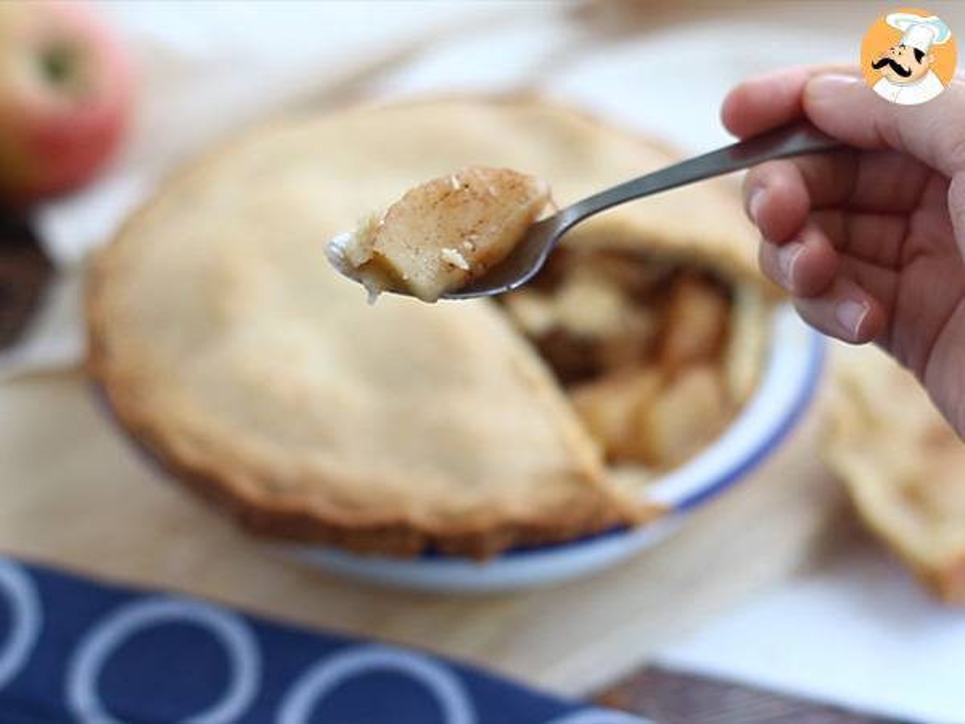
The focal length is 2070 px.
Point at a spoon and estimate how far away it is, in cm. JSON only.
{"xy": [636, 190], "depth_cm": 47.9}
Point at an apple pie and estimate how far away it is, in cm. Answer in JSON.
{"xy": [410, 366], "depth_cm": 66.0}
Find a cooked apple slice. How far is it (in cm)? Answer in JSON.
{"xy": [443, 232], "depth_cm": 46.7}
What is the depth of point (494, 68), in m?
0.910
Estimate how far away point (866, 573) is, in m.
0.659
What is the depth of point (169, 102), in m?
0.910
